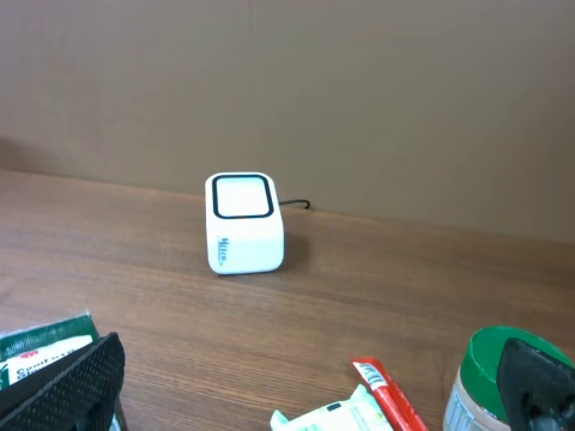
camera to the spot at (315, 177) distance pls
63.0 centimeters

Need depth of the spot at (394, 66) from the camera.
53.1 centimeters

Checking: how far is the spot at (1, 363) from my camera right now?
31.5 centimeters

Range to the spot at (314, 171)?
62.6 centimeters

